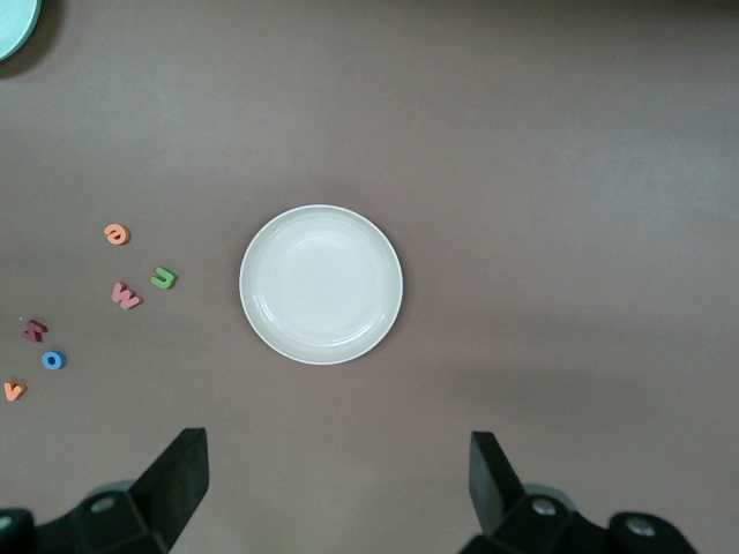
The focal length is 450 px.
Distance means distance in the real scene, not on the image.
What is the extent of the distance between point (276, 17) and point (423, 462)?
591 millimetres

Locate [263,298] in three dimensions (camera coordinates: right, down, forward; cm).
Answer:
(-13.7, 2.5, 56.3)

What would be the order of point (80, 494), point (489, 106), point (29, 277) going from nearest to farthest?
1. point (489, 106)
2. point (29, 277)
3. point (80, 494)

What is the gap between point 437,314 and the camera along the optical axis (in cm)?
57.4

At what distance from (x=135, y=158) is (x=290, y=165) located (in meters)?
0.19

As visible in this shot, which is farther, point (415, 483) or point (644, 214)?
point (415, 483)

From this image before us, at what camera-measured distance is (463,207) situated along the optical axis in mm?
551

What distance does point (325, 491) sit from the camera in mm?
619

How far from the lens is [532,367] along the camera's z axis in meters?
0.58

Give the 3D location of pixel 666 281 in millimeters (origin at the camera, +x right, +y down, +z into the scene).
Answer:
(374, 3, 562)

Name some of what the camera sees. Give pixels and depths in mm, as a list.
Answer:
- beige plate (321, 285): 564 mm

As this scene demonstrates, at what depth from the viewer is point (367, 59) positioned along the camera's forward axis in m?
0.52

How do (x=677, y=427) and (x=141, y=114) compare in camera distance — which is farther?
(x=677, y=427)

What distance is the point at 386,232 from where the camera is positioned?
1.829ft

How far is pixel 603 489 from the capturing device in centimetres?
61.1

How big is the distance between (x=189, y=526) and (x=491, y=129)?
67.6 cm

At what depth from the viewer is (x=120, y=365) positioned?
0.59 meters

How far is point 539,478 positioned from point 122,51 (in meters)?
0.76
